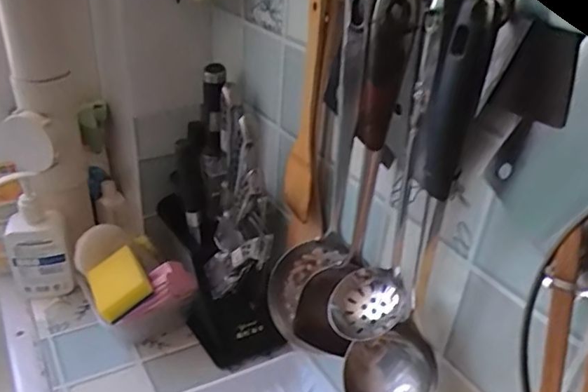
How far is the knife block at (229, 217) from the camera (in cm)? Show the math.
Edges: (205, 65), (280, 349)
True size ≈ 38.8 cm
Apparent size = √((280 - 205)² + (349 - 65)²) = 294 px
Focal length ≈ 540 px
Distance from the camera = focal length × true size / apparent size = 540 × 38.8 / 294 = 71.3 cm
